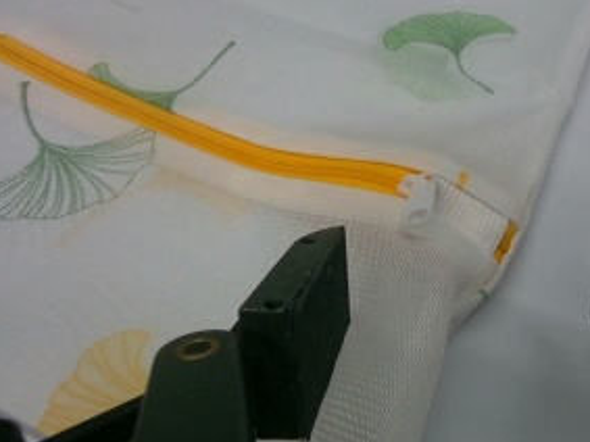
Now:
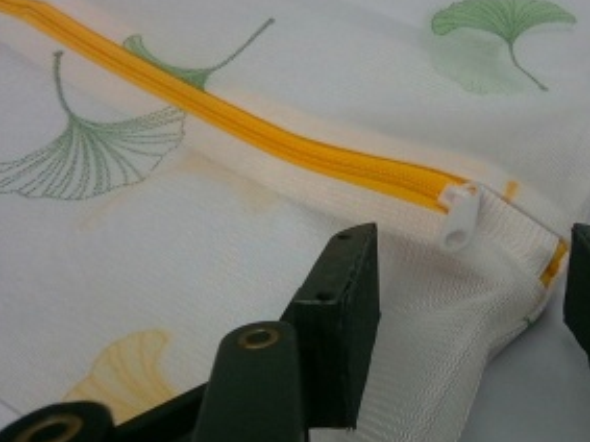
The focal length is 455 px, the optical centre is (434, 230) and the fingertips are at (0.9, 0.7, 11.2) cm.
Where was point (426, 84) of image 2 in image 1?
[383, 95]
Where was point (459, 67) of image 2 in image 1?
[411, 78]
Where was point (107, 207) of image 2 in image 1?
[83, 223]
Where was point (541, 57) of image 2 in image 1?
[485, 65]
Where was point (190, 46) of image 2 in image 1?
[156, 71]
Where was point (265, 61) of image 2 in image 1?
[228, 82]
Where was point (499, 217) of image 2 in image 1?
[454, 202]
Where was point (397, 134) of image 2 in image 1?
[358, 141]
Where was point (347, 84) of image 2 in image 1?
[308, 99]
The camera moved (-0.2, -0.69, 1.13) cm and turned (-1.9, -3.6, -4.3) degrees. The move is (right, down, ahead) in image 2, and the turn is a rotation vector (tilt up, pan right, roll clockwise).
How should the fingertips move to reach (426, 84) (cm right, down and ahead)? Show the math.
Same point in image 1: (383, 95)
Lens distortion: small
Without the rotation = (383, 95) rotated by (1.9, 3.6, 4.3) degrees = (422, 77)
Parallax in y = 77 − 84 = -7 px, too small to triangulate
Depth ≈ 16.9 cm
Right of the camera = (x − centre x) × depth ÷ focal length = (426 − 434) × 16.9 ÷ 455 = -0.3 cm
Down from the camera = (y − centre y) × depth ÷ focal length = (84 − 230) × 16.9 ÷ 455 = -5.4 cm
Offset = (right, down, depth) − fingertips = (-0.3, -5.4, 16.9) − (0.9, 0.7, 11.2) = (-1.2, -6.1, 5.7) cm
Between the fingers? no
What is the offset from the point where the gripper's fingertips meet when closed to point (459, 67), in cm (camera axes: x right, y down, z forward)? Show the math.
Same point in image 1: (411, 78)
Lens distortion: small
Without the rotation = (411, 78) rotated by (1.9, 3.6, 4.3) degrees = (452, 61)
Parallax in x = 452 − 459 = -7 px, too small to triangulate
Depth ≈ 17.1 cm
Right of the camera = (x − centre x) × depth ÷ focal length = (459 − 434) × 17.1 ÷ 455 = 0.9 cm
Down from the camera = (y − centre y) × depth ÷ focal length = (67 − 230) × 17.1 ÷ 455 = -6.1 cm
Offset = (right, down, depth) − fingertips = (0.9, -6.1, 17.1) − (0.9, 0.7, 11.2) = (0.0, -6.8, 5.9) cm
Between the fingers? no
